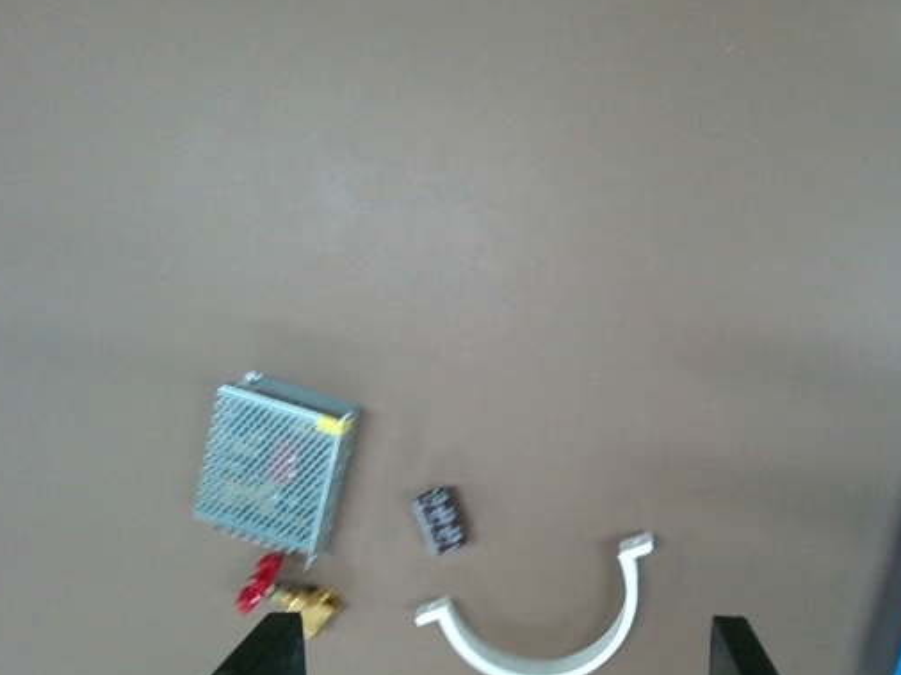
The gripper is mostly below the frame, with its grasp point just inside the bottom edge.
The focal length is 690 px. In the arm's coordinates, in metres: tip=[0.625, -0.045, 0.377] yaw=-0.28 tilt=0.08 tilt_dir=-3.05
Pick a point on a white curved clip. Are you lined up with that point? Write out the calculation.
White curved clip: at (519, 670)
Spot straight below the gripper: (575, 414)
Gap right in the picture ≈ -0.049 m
Gap up in the picture ≈ -0.210 m
Picture right, in the arm's axes = (cos(yaw), sin(yaw)) = (cos(-0.28), sin(-0.28)) = (0.961, -0.276)
Picture up, in the arm's axes = (-sin(yaw), cos(yaw)) = (0.276, 0.961)
Move = gap right × picture right + gap up × picture up = -0.049 × (0.961, -0.276) + (-0.210) × (0.276, 0.961) = (-0.105, -0.188) m
New position = tip + move = (0.625, -0.045) + (-0.105, -0.188) = (0.520, -0.233) m
Distance to move = √((-0.105)² + (-0.188)²) = 0.215 m
Lined up (within 0.02 m)? 0.215 ≥ 0.02, so no
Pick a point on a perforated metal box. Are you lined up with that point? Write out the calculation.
Perforated metal box: at (278, 451)
Spot straight below the gripper: (575, 414)
Gap right in the picture ≈ -0.226 m
Gap up in the picture ≈ -0.021 m
Picture right, in the arm's axes = (cos(yaw), sin(yaw)) = (cos(-0.28), sin(-0.28)) = (0.961, -0.276)
Picture up, in the arm's axes = (-sin(yaw), cos(yaw)) = (0.276, 0.961)
Move = gap right × picture right + gap up × picture up = -0.226 × (0.961, -0.276) + (-0.021) × (0.276, 0.961) = (-0.223, 0.042) m
New position = tip + move = (0.625, -0.045) + (-0.223, 0.042) = (0.402, -0.003) m
Distance to move = √((-0.223)² + 0.042²) = 0.227 m
Lined up (within 0.02 m)? 0.227 ≥ 0.02, so no
